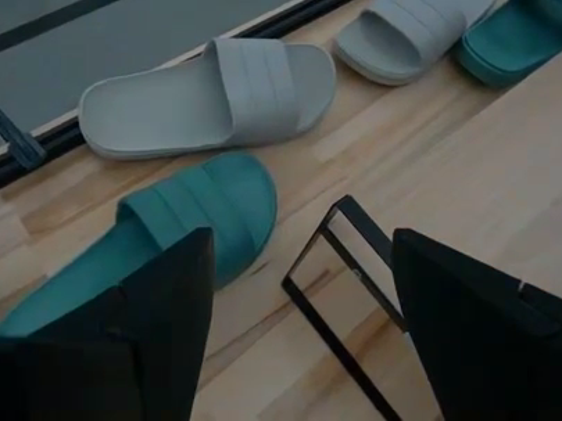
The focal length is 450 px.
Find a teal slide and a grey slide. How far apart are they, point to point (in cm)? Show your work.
Teal slide: pixel (219, 194), depth ≈ 38.6 cm
Grey slide: pixel (243, 96), depth ≈ 41.6 cm
Difference across the image ≈ 9.2 cm
Depth difference = 41.6 - 38.6 = 3.0 cm
Distance = √(difference across the image² + depth difference²) = √(9.2² + 3.0²) = 9.7 cm
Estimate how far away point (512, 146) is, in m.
0.32
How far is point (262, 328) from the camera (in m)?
0.39
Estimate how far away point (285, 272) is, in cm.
41.3
